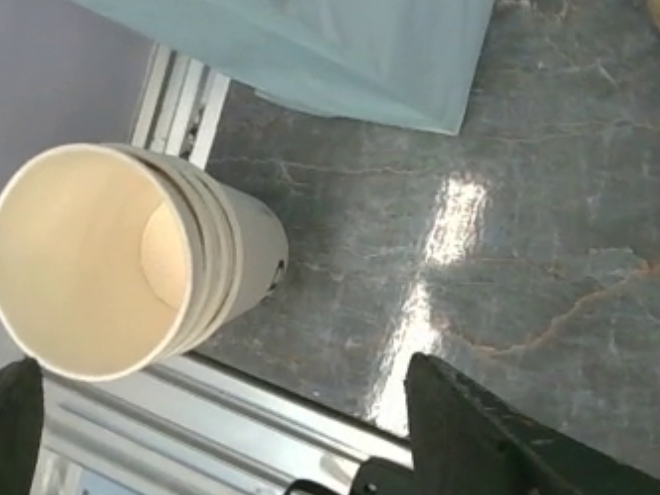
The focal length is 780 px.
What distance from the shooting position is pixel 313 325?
0.425 metres

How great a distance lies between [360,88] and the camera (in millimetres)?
276

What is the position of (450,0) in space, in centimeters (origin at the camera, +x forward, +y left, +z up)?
(32.0, -4.7, 9.8)

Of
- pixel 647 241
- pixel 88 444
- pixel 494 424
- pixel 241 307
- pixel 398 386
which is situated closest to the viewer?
pixel 494 424

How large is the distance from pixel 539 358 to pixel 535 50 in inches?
5.92

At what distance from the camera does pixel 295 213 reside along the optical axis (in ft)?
1.399

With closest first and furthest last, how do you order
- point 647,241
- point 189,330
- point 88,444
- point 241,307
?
point 189,330, point 241,307, point 647,241, point 88,444

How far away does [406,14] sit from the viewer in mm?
268

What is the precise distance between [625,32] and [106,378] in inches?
11.22

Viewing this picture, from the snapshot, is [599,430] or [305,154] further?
[305,154]

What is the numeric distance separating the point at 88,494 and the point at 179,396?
8.9cm

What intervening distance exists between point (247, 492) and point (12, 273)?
8.01 inches

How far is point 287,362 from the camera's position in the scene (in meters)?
0.429

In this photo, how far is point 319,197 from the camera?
42.2cm

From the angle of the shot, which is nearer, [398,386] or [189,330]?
[189,330]

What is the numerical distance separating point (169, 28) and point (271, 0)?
0.116 m

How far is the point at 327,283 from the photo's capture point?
1.386ft

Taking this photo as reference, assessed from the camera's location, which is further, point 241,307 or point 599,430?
point 599,430

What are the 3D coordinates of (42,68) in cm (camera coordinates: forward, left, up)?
(39.1, 14.9, 9.3)

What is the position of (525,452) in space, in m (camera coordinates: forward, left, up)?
(0.099, -0.024, -0.025)

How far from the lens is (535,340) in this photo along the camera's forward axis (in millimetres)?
397

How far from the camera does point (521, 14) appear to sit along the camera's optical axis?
0.396 meters

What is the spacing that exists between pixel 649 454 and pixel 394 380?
124 millimetres
